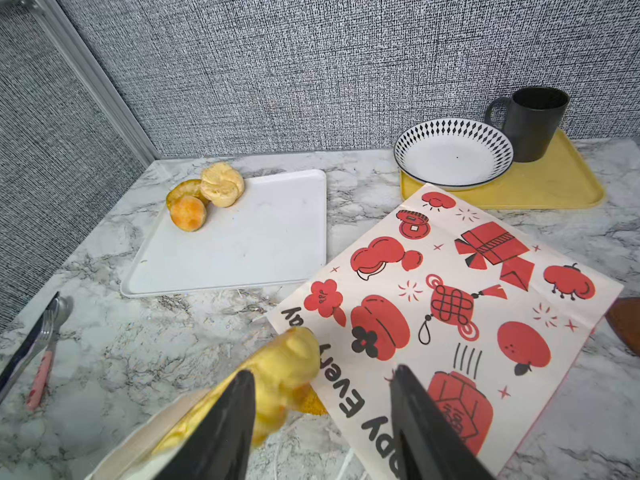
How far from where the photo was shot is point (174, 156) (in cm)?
82.9

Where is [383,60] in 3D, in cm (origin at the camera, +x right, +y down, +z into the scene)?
(12.8, -34.0, 53.7)

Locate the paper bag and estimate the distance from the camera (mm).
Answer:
(465, 291), 264 mm

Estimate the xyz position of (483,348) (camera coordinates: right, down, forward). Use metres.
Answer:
(0.141, 0.087, 0.232)

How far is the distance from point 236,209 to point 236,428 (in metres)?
0.56

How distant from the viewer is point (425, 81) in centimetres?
54.8

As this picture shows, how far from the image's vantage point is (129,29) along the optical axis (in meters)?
0.59

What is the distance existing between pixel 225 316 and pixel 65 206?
20.97 inches

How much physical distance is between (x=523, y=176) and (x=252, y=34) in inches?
23.43

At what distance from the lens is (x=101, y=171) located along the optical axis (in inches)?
28.10

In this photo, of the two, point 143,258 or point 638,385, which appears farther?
point 143,258

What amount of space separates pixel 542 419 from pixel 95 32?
103.3 cm

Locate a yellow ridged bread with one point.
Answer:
[291,365]

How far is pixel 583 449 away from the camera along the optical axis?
0.879 feet

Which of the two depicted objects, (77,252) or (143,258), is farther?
(77,252)

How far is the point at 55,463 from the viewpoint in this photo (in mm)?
352

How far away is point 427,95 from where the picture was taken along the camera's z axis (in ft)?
1.86

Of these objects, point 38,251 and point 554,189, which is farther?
point 38,251

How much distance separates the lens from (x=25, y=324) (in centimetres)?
51.0
